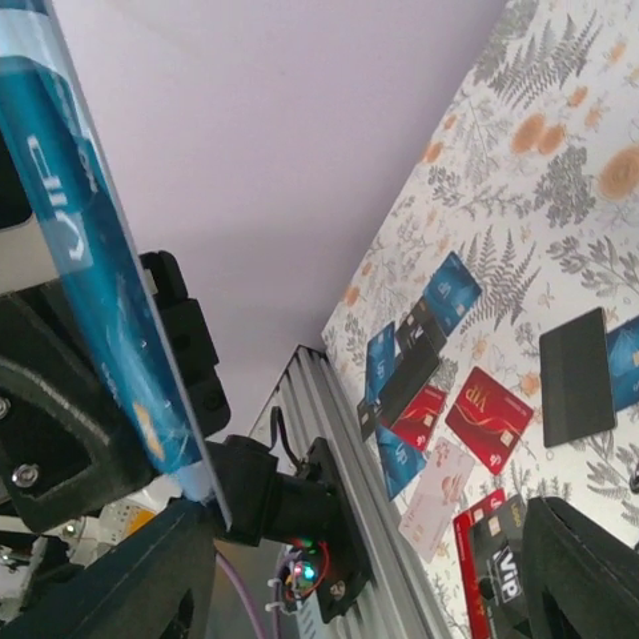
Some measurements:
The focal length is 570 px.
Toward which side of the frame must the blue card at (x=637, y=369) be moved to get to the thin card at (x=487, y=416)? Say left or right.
left
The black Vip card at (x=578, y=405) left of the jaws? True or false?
false
